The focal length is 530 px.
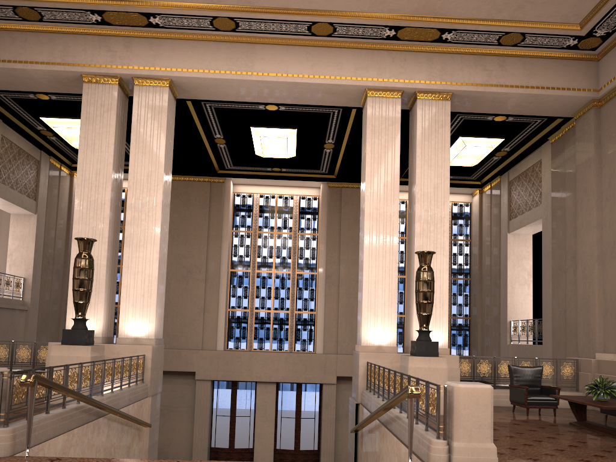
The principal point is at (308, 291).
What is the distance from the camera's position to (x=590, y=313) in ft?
35.8

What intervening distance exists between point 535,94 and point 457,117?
199 centimetres

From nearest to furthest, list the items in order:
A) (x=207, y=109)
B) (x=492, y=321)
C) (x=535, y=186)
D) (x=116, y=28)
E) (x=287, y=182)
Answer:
(x=116, y=28), (x=207, y=109), (x=535, y=186), (x=492, y=321), (x=287, y=182)

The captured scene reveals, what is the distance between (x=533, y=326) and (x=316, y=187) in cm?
834

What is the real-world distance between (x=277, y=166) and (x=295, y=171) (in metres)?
0.74

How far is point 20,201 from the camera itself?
14339 millimetres

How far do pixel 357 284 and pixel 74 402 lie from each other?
412 inches

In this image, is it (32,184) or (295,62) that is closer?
(295,62)

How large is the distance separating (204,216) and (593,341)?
11824 millimetres

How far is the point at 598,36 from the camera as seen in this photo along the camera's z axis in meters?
10.3

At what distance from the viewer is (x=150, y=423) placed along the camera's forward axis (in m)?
10.2

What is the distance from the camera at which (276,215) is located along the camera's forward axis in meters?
18.1

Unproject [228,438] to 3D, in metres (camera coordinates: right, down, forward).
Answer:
(-2.55, 4.68, 16.93)

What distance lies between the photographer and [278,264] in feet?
58.9

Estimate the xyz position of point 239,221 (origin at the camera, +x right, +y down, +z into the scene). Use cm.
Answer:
(-234, -239, 1804)

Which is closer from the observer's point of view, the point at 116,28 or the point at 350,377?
the point at 116,28

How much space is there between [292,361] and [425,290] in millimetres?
8254

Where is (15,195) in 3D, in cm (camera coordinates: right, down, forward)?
(-778, -256, 1411)

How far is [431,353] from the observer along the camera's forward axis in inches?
356

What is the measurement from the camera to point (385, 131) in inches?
428

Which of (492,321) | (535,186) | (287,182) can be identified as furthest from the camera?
(287,182)

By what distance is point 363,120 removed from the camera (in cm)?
1140

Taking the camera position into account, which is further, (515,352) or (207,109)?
(515,352)
